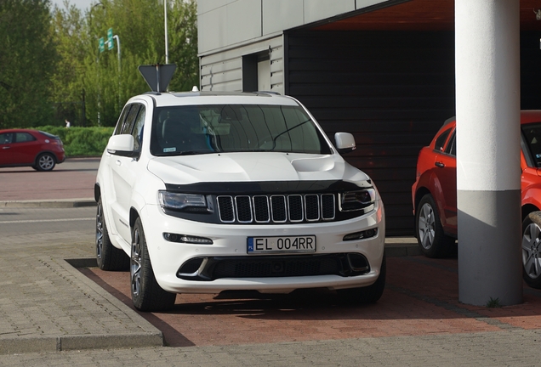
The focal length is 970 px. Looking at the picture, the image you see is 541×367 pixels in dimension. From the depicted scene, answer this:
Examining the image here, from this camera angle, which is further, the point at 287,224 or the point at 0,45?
the point at 0,45

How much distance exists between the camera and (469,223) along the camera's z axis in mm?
8047

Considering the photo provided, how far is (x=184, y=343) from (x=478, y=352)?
197 centimetres

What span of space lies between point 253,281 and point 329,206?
0.83m

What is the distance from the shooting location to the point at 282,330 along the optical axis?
23.2 feet

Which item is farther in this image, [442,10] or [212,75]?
[212,75]

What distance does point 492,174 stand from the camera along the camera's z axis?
7.89 m

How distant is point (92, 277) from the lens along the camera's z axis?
984 centimetres

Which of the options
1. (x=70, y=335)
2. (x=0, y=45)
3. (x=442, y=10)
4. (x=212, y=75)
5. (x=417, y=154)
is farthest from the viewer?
(x=0, y=45)

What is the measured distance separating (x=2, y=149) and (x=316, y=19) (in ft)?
80.4

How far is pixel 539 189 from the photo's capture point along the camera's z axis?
8922mm

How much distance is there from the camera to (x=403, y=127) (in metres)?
13.0

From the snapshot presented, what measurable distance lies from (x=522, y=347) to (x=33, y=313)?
350 centimetres

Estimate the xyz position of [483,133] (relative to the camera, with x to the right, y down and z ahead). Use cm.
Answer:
(174, -41, 788)

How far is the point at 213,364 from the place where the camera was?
583 cm

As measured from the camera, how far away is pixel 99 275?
9.95 m

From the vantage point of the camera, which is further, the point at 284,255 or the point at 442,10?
the point at 442,10

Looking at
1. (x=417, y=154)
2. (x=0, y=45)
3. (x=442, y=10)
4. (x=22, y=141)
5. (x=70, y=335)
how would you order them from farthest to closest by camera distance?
1. (x=0, y=45)
2. (x=22, y=141)
3. (x=417, y=154)
4. (x=442, y=10)
5. (x=70, y=335)

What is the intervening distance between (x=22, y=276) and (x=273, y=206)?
9.68 feet

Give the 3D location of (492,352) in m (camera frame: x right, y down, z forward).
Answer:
(1.42, 1.08, 6.14)

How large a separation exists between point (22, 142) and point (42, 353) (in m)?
29.4

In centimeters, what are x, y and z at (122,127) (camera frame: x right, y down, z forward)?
(-154, -58, 1000)

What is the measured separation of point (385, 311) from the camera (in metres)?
7.85
